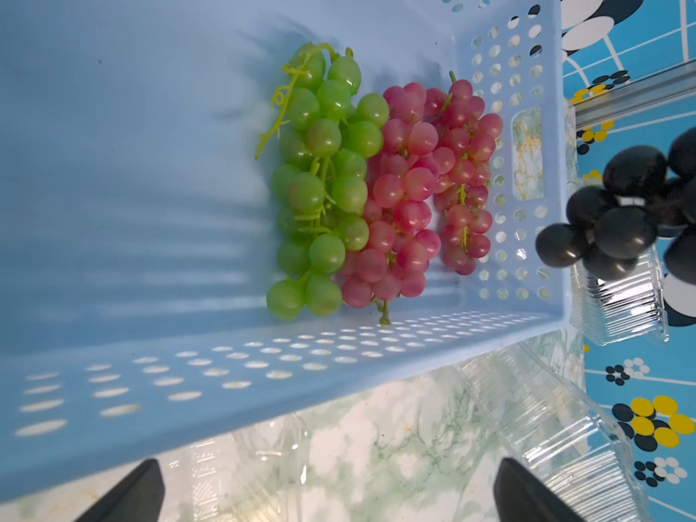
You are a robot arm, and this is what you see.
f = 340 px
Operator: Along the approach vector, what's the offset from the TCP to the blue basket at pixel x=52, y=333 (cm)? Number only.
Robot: 4.2
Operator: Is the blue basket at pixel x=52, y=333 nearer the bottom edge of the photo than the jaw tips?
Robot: no
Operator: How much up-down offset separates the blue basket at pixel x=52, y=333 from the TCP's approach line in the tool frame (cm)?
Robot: 1.6 up
